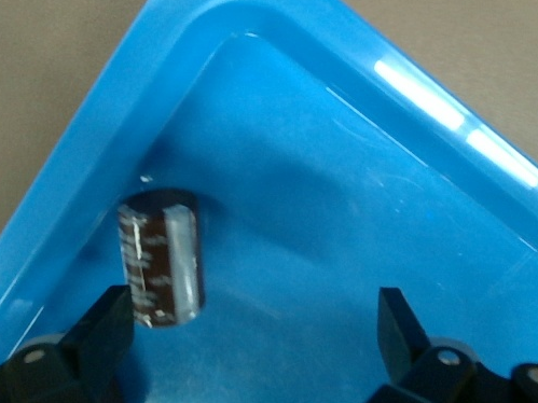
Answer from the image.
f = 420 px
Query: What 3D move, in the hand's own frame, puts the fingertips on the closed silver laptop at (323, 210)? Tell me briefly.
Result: I don't see a closed silver laptop.
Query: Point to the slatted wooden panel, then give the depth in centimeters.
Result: The camera can't see the slatted wooden panel from here.
